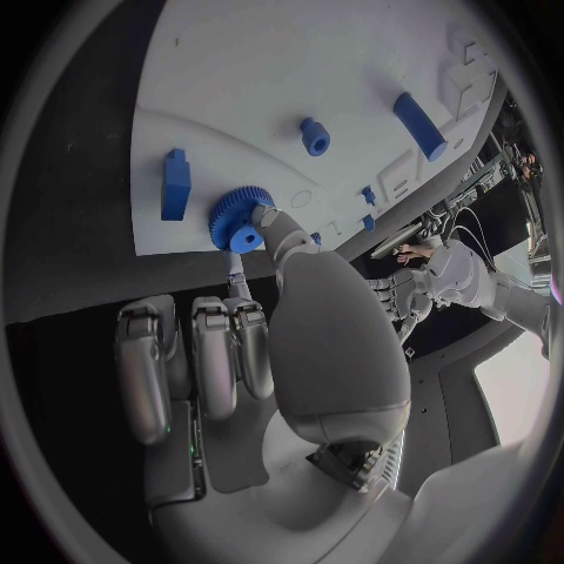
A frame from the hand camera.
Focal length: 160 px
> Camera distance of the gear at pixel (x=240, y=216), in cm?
12.0
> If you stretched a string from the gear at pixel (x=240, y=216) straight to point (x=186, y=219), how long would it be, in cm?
4.3
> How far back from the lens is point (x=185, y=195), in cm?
6.4
